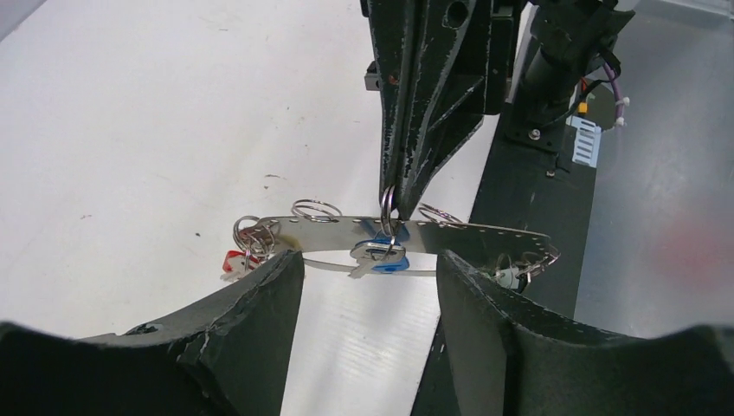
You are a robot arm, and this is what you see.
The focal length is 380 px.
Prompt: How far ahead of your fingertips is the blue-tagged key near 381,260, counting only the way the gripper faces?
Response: approx. 0.018 m

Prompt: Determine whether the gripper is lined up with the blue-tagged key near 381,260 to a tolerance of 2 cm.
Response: no

